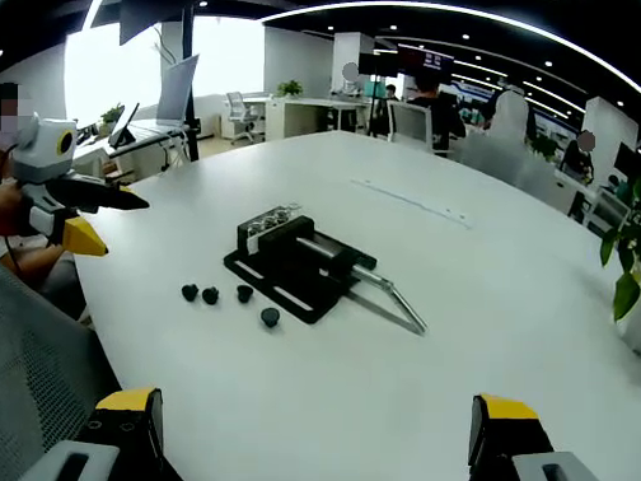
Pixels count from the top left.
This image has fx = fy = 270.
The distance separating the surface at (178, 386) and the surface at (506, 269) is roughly 18.0 inches.
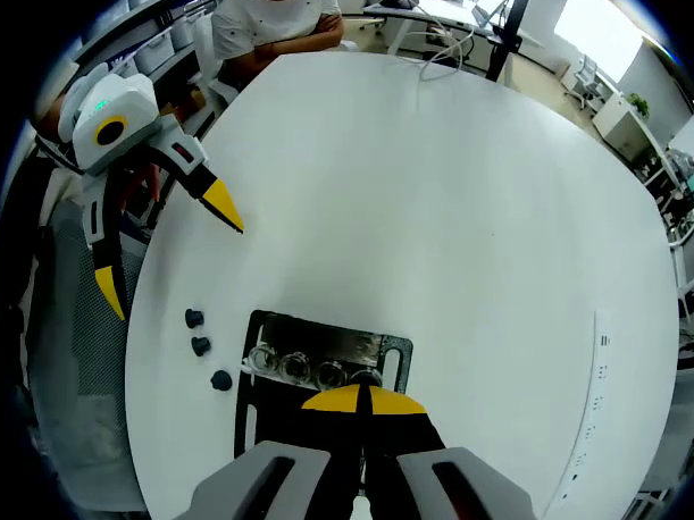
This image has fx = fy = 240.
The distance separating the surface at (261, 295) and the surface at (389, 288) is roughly 4.4 inches.
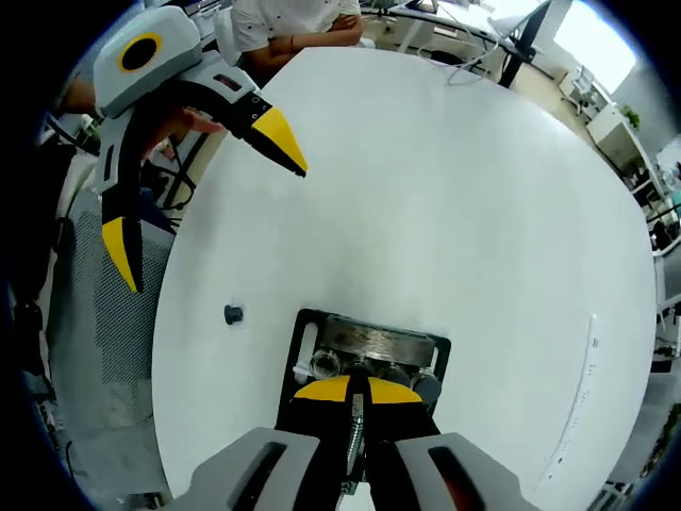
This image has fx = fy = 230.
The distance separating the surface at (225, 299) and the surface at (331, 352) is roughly 4.9 inches.
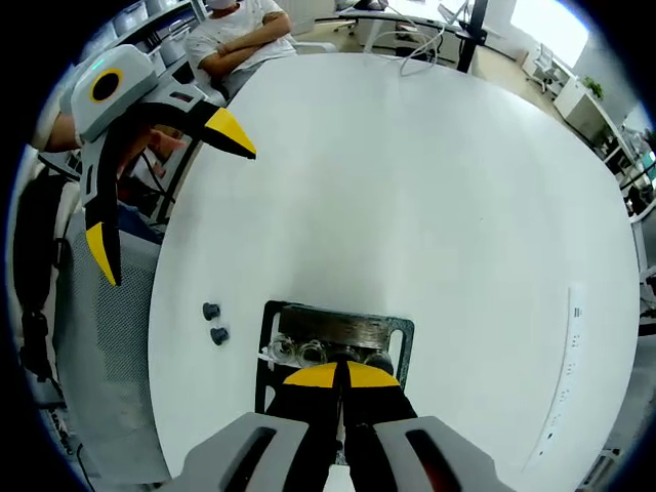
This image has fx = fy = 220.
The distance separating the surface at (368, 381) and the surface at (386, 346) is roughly 2.3 inches.
